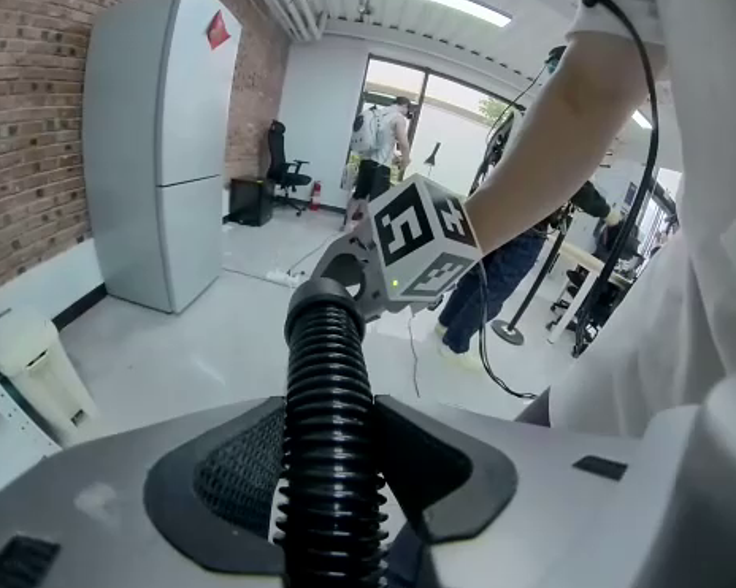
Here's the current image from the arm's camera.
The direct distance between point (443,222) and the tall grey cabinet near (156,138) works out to 104 centimetres.
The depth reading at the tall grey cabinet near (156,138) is 56 centimetres.
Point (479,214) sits 23 centimetres from the camera.
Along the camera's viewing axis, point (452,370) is 130 centimetres out.
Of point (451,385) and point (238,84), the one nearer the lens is point (451,385).
